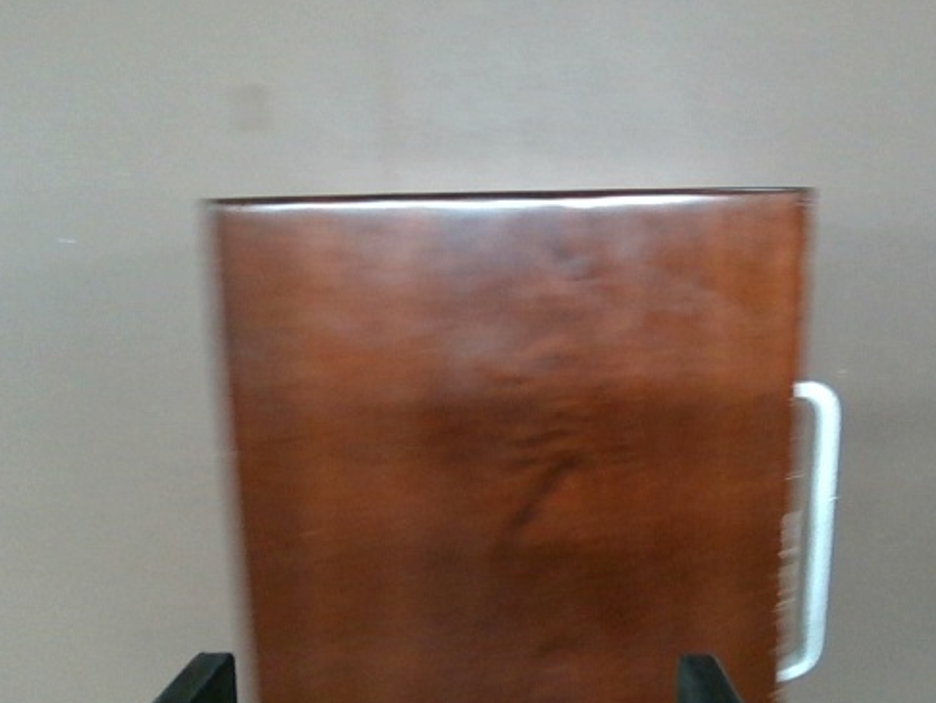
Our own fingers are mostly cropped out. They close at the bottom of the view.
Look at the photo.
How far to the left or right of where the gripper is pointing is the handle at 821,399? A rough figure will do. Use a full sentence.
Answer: Measured sideways from the fingers, the position of the handle at 821,399 is 0.19 m to the right.
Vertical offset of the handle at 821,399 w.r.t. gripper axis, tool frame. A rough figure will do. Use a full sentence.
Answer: On the wrist cam picture, the handle at 821,399 is away from where the fingers aim, vertically, by 0.04 m up.
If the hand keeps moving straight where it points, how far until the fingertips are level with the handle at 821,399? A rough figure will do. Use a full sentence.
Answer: The remaining forward travel before the fingers are even with the handle at 821,399 is 0.26 m.
